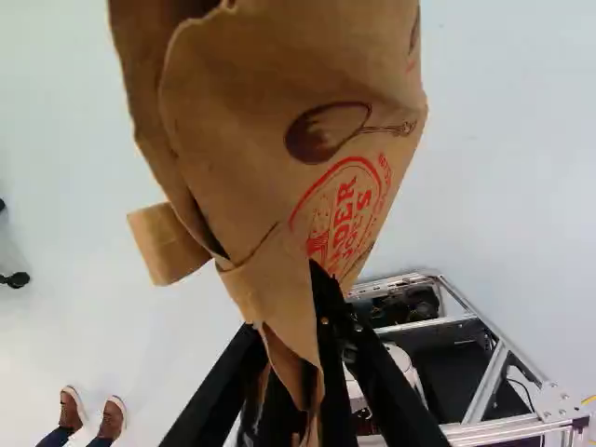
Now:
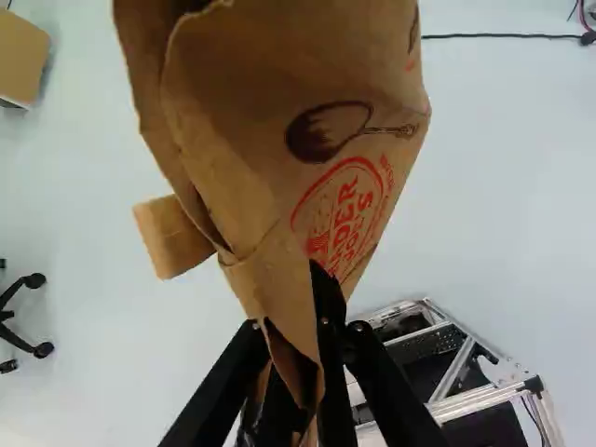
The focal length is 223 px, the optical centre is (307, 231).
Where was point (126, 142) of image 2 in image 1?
[75, 27]
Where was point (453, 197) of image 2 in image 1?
[499, 163]
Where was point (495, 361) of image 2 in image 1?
[533, 380]
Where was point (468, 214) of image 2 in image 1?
[509, 186]
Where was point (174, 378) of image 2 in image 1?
[164, 319]
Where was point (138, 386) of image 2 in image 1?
[126, 323]
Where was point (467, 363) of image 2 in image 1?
[499, 375]
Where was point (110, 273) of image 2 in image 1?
[77, 206]
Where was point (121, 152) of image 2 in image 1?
[70, 43]
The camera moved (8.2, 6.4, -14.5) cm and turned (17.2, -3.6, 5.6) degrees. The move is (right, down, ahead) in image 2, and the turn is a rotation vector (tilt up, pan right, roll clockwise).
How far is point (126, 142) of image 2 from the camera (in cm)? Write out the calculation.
In image 1: (75, 27)
Lens distortion: too large to triangulate
Estimated depth ≈ 115.7 cm
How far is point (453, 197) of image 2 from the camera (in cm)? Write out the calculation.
In image 1: (499, 163)
Lens distortion: small
With the camera's turn undone = (499, 163) rotated by (-17.2, 3.6, -5.6) degrees = (508, 211)
Shift in x = 508 − 453 = 55 px
Pixels from centre = 508 − 307 = 201 px
Depth = (focal length × move right − pixels from centre × move ahead) / shift = (223 × 8.2 − 201 × (-14.5)) / 55 = (1828.6 − (-2914.5)) / 55 = 4743.1 / 55 = 86.2 cm
